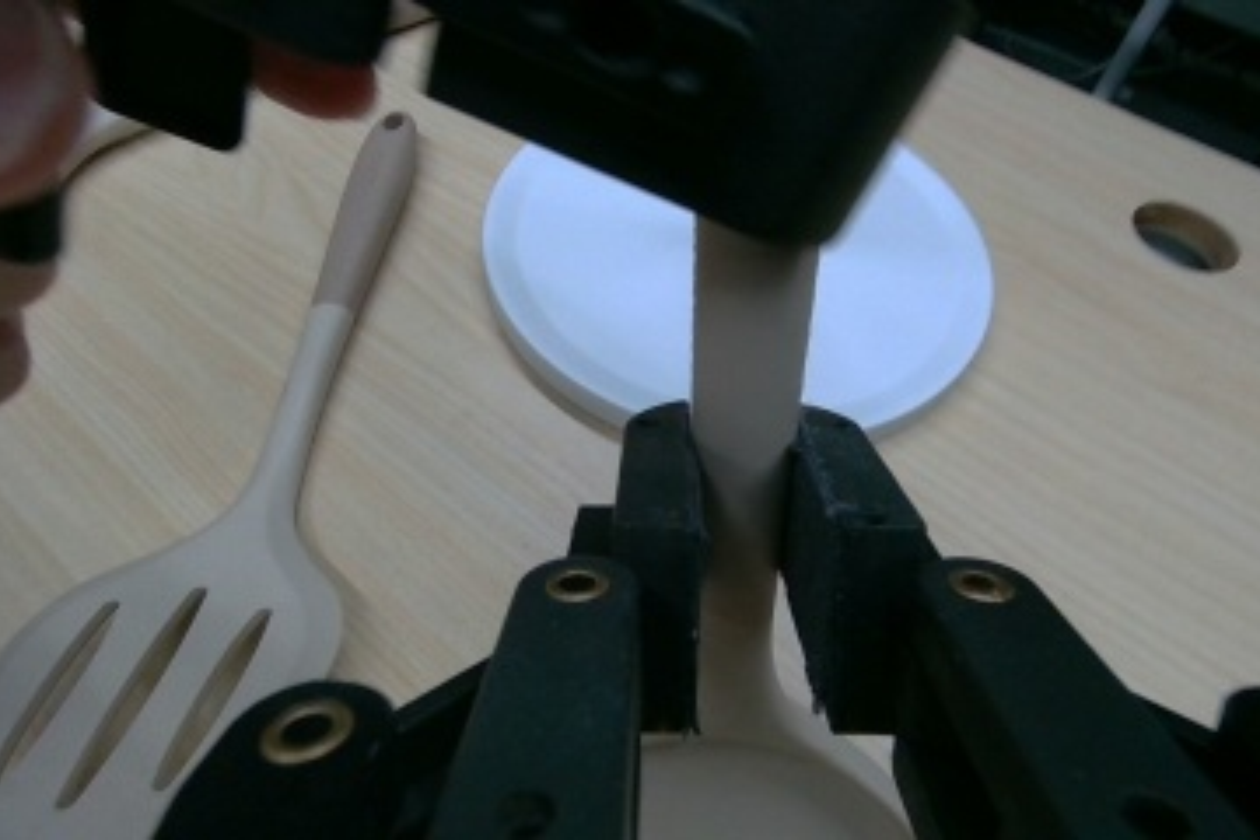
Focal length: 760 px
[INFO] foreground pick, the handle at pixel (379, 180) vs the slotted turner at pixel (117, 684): The slotted turner
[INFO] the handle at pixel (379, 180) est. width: 2 centimeters
